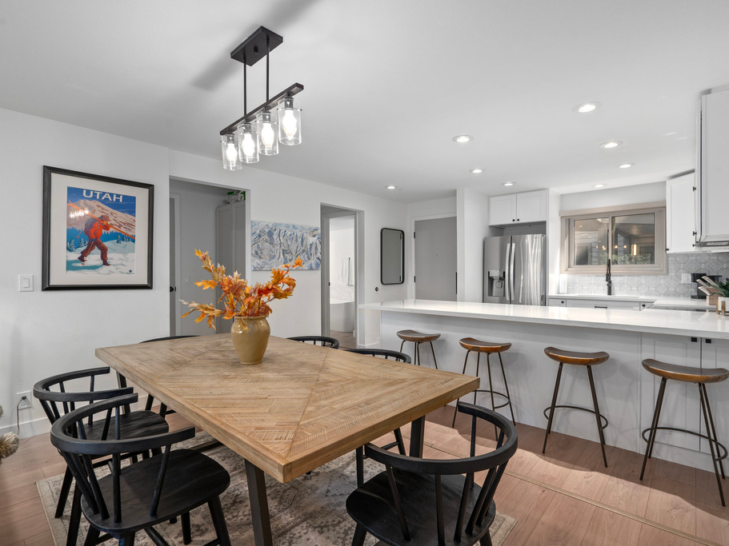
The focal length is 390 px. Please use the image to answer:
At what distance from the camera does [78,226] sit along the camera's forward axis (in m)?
3.03

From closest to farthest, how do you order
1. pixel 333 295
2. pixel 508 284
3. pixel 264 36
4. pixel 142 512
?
pixel 142 512
pixel 264 36
pixel 508 284
pixel 333 295

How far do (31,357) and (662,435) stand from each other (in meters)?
4.30

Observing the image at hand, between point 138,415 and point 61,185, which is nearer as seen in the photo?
point 138,415

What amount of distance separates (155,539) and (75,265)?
246cm

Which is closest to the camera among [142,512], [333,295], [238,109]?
[142,512]

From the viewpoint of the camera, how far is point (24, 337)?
281cm

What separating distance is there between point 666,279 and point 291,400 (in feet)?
17.1

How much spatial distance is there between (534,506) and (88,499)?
6.27 feet

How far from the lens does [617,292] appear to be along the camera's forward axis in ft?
16.6

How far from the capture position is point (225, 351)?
2201mm

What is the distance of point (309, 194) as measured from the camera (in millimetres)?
4807

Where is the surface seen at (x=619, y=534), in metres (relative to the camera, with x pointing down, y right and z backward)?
(1.18, 1.15, -1.71)

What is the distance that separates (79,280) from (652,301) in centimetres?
567

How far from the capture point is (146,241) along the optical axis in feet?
11.1

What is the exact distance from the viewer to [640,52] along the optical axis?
77.3 inches

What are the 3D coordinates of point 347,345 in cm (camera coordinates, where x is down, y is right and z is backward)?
(117, -27, -624)

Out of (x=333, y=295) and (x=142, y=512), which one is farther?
(x=333, y=295)

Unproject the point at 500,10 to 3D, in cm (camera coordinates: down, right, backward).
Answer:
(-115, 60, -168)

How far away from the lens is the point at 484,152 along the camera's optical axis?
359cm

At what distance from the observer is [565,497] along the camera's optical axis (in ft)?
6.58

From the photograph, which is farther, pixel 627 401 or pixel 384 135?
pixel 384 135

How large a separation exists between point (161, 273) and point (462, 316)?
2.64 meters
